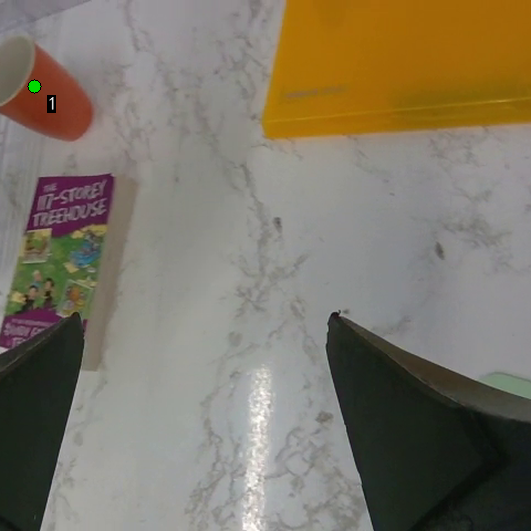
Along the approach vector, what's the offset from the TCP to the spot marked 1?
About 33.5 cm
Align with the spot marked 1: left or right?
Left
